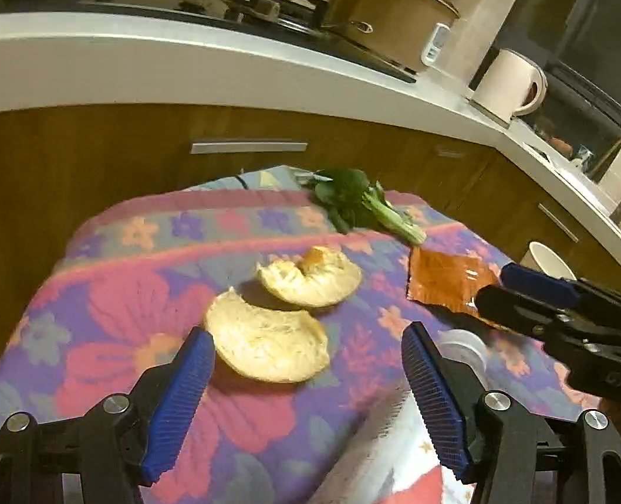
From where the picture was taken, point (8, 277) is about 24.7 cm away.
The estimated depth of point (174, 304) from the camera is 20.3 cm.
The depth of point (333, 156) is 45.9 cm.
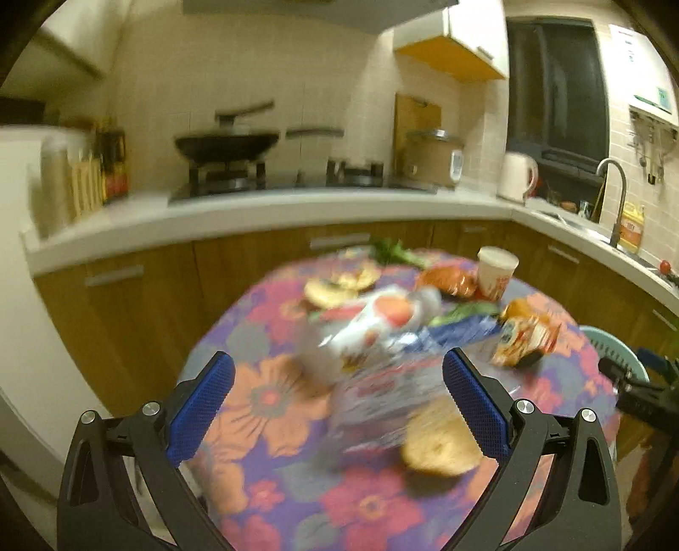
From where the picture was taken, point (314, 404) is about 22.1 cm away.
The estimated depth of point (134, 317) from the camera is 40.5 cm.
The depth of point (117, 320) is 38.6 cm.
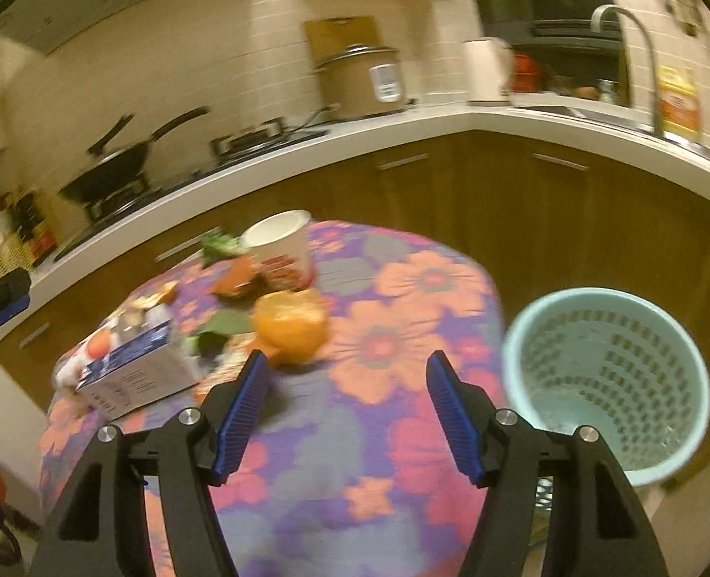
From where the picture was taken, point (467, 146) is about 71.5 cm away.
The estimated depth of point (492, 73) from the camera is 69.8 cm.
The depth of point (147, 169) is 84.0 cm.
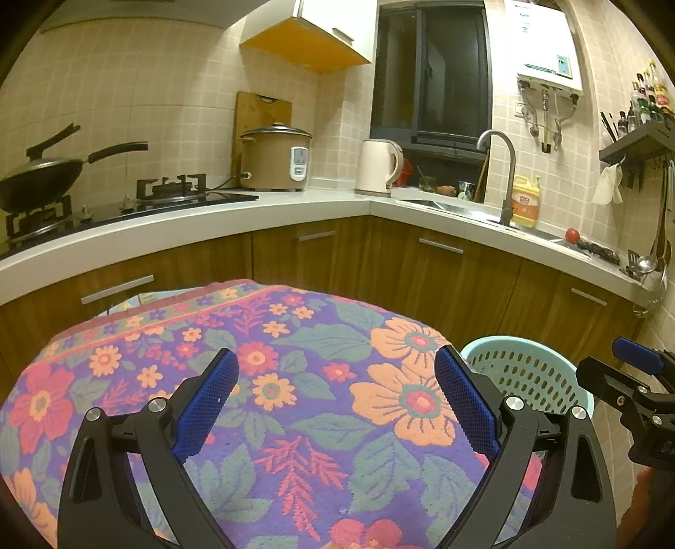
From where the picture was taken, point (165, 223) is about 35.0 cm away.
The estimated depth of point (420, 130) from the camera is 121.4 cm.
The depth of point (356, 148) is 129.3 cm.
